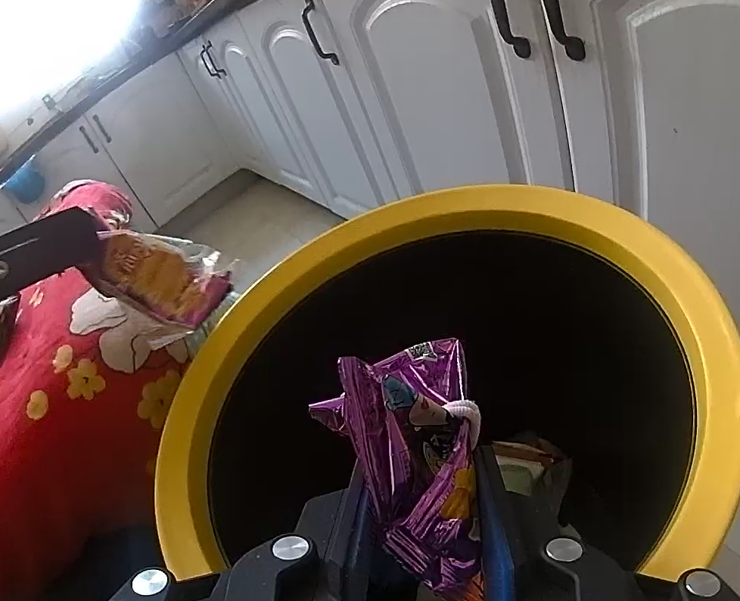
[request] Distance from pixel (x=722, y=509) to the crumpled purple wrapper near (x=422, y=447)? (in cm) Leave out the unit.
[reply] 9.4
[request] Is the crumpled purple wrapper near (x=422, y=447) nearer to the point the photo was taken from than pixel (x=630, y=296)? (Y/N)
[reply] Y
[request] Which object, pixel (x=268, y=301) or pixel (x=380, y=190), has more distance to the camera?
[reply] pixel (x=380, y=190)
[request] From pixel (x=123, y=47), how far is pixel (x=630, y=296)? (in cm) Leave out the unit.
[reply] 237.0
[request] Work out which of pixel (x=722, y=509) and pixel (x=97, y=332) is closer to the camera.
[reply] pixel (x=722, y=509)
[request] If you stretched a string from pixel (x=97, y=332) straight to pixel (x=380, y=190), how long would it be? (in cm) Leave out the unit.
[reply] 72.4
